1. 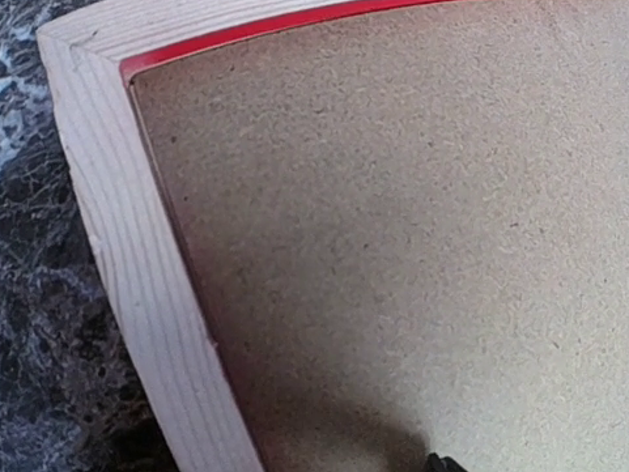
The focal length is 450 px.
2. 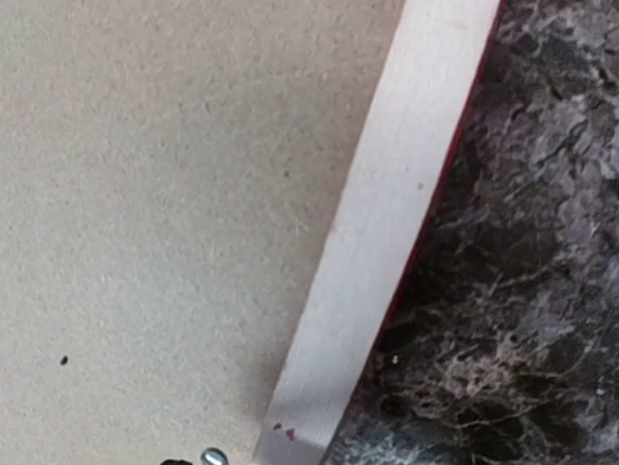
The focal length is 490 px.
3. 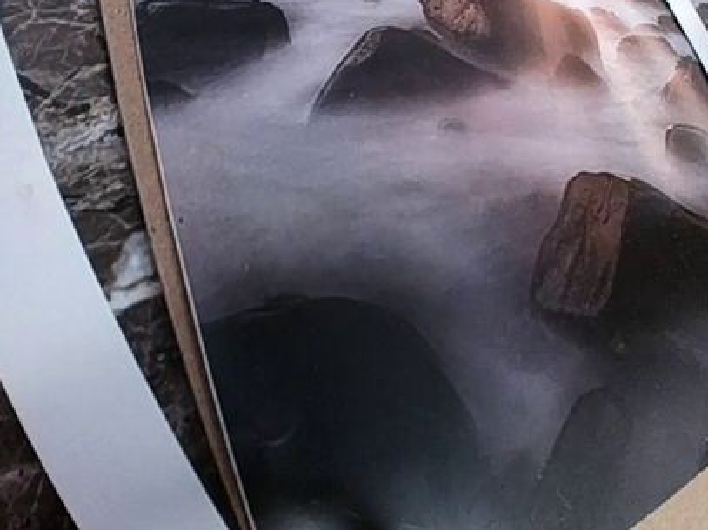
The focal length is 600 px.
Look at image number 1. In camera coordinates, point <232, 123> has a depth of ten centimetres.
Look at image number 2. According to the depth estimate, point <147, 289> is twelve centimetres from the camera.
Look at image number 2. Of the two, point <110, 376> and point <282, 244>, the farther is point <110, 376>.
